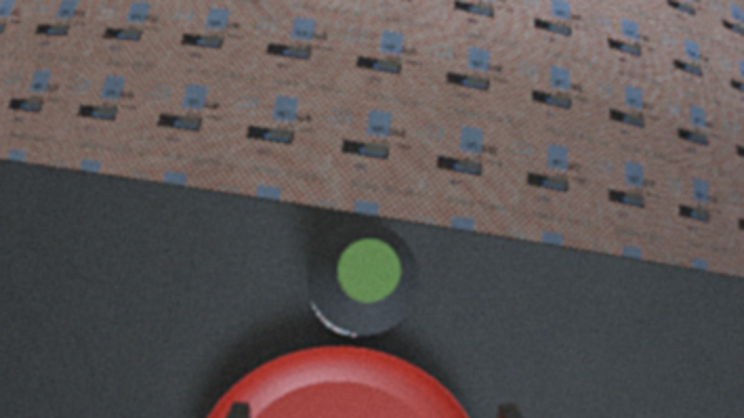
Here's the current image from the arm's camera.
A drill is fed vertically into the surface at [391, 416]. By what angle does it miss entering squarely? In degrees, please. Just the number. 0
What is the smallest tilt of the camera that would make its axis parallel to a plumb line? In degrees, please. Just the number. 14
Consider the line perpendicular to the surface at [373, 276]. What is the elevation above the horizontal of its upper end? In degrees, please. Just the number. 90
